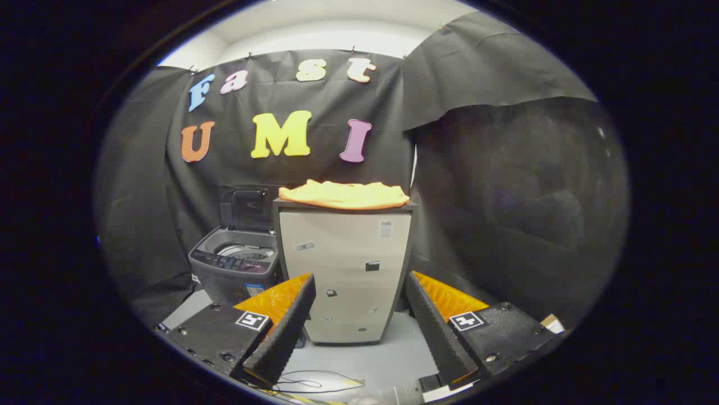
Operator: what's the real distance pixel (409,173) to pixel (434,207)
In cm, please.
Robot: It's about 29.4 cm.
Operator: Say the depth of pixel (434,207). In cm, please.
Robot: Looks like 85.9 cm.
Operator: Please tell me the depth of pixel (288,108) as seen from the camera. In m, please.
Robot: Depth: 0.862 m.
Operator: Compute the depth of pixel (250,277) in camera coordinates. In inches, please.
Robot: Approximately 16.9 in.
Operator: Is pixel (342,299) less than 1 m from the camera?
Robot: Yes
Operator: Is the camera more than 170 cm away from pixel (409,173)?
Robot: No
